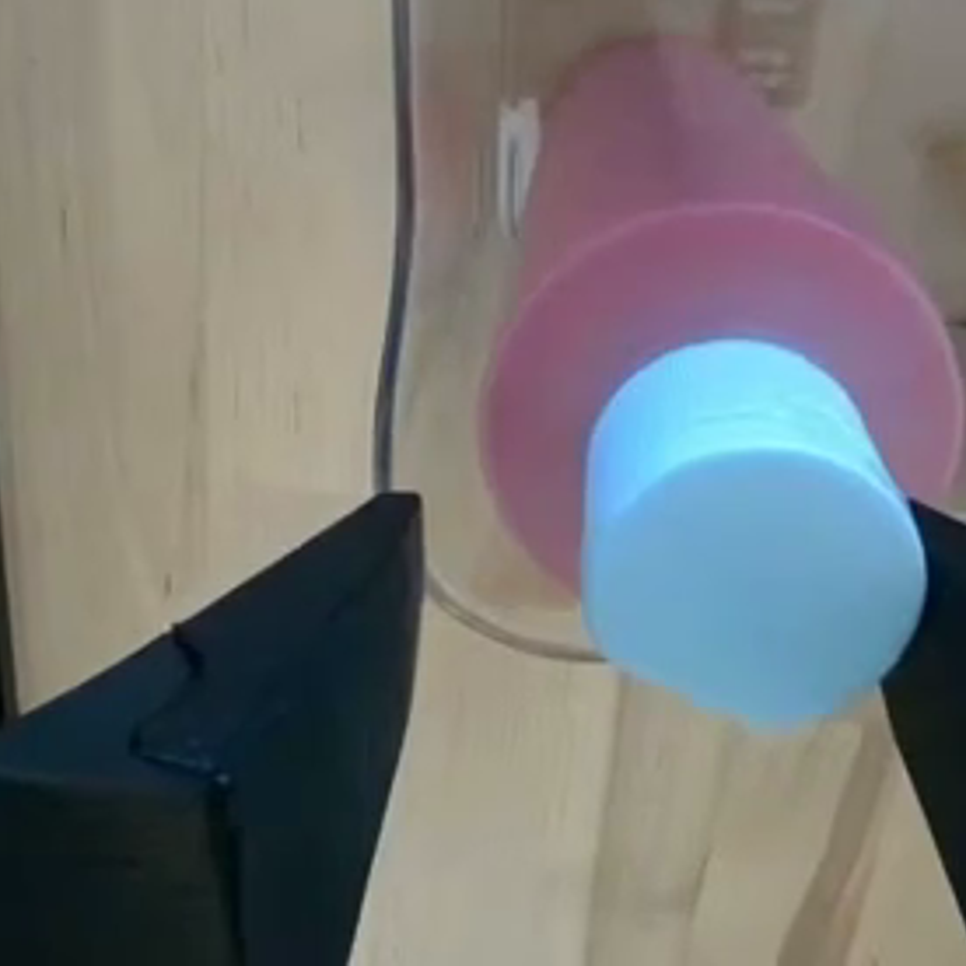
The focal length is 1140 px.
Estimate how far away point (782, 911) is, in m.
0.324
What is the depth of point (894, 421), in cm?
11.2
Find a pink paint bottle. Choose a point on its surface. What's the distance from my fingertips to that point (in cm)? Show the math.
Where the fingertips would meet: at (640, 545), depth: about 11.0 cm
Pink paint bottle: at (708, 421), depth: about 8.8 cm
Forward = object depth - fingertip depth = 8.8 - 11.0 = -2.2 cm
Right of the fingertips: about 0.3 cm
Down from the fingertips: about -1.3 cm
Straight-line distance = sqrt(forward^2 + right^2 + down^2) = sqrt((-2.2)^2 + 0.3^2 + (-1.3)^2) = 2.6 cm
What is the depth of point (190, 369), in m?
0.264
